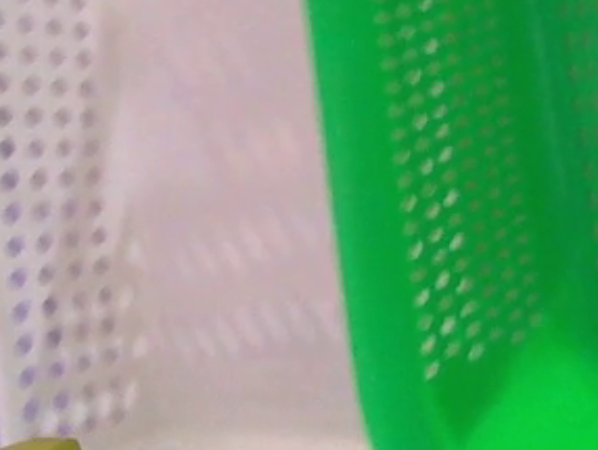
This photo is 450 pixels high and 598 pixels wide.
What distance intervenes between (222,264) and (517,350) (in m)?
0.17

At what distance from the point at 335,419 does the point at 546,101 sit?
167mm

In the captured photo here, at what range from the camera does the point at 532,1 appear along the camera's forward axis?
297 millimetres

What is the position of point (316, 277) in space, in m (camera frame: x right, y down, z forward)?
(0.008, 0.023, 0.368)

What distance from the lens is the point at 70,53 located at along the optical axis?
0.41 metres

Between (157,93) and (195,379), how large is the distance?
0.14 meters

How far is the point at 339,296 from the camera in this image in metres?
0.36

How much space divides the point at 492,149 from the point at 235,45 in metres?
0.15

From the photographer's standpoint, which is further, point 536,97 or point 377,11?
point 536,97

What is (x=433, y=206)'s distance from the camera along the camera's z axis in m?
0.26

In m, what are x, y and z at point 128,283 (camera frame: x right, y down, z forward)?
(-0.087, 0.030, 0.432)

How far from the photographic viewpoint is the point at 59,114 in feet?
1.33

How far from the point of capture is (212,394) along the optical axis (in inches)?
16.15

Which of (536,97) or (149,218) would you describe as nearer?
(536,97)

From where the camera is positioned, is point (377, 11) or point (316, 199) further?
point (316, 199)

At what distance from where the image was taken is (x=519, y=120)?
0.957 feet

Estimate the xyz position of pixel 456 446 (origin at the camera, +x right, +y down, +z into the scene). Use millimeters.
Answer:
(47, 65, 244)

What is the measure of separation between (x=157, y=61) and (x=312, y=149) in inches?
4.08

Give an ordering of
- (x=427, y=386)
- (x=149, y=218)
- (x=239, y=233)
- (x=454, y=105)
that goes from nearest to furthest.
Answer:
(x=427, y=386) < (x=454, y=105) < (x=239, y=233) < (x=149, y=218)

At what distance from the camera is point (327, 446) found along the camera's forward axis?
14.46 inches

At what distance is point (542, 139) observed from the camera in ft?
0.97

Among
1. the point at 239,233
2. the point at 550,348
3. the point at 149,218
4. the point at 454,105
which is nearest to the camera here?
the point at 454,105
